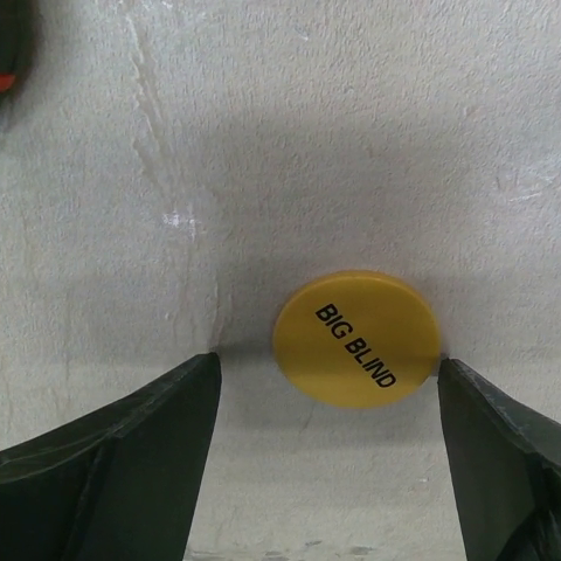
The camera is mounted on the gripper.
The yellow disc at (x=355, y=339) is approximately 5 cm in width.
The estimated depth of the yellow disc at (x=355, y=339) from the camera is 14 cm.
